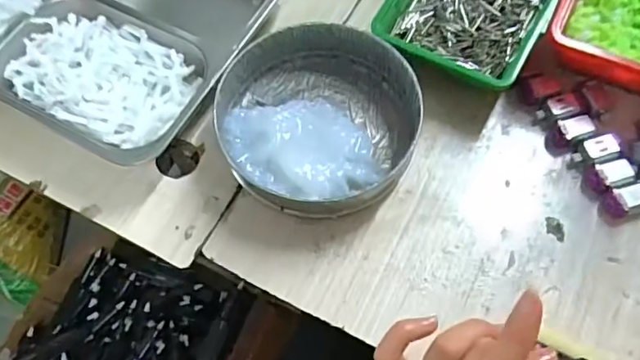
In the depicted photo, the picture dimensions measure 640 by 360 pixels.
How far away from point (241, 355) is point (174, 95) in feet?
1.33

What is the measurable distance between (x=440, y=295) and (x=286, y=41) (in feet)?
0.71

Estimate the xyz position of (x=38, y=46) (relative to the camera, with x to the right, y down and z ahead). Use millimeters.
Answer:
(-212, -101, 395)

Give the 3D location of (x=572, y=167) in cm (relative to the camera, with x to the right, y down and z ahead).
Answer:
(18.1, -0.9, 37.5)

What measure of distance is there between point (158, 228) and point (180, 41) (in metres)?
0.14

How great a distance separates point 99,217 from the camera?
0.37 meters

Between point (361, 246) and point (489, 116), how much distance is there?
0.468 ft

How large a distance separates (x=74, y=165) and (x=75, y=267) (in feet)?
1.29

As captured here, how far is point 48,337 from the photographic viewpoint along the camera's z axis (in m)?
0.65

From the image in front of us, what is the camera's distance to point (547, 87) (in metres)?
0.39

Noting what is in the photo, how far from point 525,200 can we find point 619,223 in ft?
0.20

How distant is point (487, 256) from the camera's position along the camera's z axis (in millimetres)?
348

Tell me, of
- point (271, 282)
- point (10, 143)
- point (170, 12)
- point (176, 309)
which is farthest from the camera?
point (176, 309)

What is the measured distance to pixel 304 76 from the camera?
41.3cm

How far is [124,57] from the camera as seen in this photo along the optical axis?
396 mm

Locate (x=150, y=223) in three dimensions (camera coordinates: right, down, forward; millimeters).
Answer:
(-118, 31, 365)

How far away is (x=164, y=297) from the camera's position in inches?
26.55

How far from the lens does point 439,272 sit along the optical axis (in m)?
0.34

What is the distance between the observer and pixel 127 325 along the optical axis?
64.3cm

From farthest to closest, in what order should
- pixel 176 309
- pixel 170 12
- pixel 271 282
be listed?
pixel 176 309
pixel 170 12
pixel 271 282

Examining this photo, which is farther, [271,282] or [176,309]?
[176,309]

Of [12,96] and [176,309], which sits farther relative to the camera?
[176,309]
